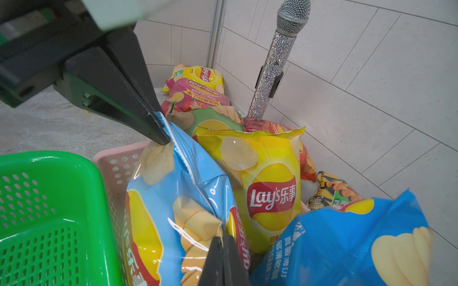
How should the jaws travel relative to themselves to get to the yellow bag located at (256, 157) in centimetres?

right: 3.6 / up: 0.4 / forward: 9.1

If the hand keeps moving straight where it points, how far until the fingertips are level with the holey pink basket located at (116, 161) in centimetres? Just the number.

15.2

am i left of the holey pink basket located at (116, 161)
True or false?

false

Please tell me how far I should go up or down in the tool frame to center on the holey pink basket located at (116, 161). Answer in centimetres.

down: 3.6

